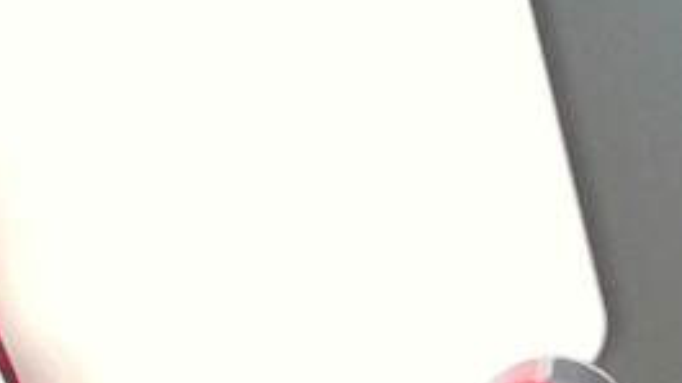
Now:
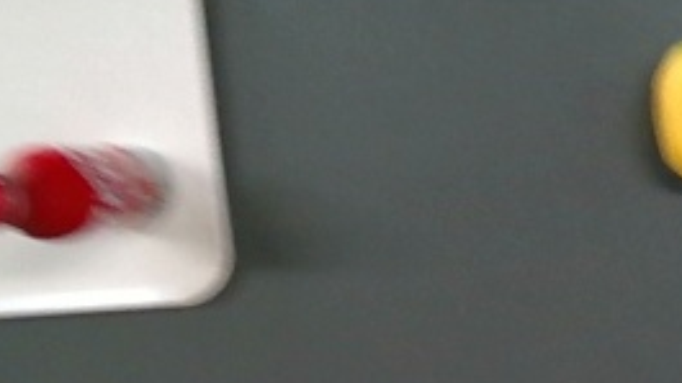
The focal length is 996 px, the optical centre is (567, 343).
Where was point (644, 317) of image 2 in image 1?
out of view
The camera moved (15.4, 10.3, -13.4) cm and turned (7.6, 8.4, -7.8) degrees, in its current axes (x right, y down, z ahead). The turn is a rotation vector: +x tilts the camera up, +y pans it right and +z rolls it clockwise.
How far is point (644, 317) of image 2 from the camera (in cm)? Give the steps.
In image 1: out of view, so can't triangulate
Estimated depth ≈ 64.3 cm
